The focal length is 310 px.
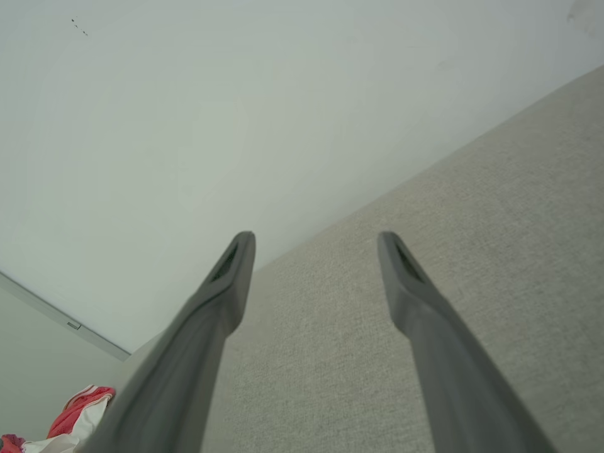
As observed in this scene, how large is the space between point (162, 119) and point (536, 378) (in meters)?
0.666

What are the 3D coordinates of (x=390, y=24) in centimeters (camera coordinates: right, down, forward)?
(14.1, -32.5, 47.5)

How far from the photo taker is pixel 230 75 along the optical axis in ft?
1.783

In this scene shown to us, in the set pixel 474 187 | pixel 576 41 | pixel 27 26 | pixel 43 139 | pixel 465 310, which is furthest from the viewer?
pixel 43 139

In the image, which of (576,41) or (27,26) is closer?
(576,41)

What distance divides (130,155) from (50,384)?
72.0 centimetres

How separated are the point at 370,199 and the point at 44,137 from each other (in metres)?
0.709

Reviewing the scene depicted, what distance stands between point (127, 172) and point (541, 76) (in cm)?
81.6

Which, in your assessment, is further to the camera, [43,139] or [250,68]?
[43,139]

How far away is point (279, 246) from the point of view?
72.9 centimetres

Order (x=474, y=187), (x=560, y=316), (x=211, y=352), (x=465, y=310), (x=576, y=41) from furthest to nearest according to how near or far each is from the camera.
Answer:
(x=576, y=41), (x=474, y=187), (x=465, y=310), (x=560, y=316), (x=211, y=352)

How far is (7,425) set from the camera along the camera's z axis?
74.2 cm

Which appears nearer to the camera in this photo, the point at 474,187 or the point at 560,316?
the point at 560,316

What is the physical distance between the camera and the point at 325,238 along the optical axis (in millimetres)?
462

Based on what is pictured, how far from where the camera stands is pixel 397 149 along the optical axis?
1.897 feet

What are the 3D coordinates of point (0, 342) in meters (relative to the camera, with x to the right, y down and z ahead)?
(-0.818, 0.316, 0.815)

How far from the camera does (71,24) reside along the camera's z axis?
529 millimetres

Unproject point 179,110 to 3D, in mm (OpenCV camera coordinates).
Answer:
(-234, -223, 587)

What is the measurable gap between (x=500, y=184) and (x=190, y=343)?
1.041ft

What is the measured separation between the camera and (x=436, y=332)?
6.9 cm

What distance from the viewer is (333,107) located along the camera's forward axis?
55.2cm

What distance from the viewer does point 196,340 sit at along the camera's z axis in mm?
71

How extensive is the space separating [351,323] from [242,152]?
440 millimetres
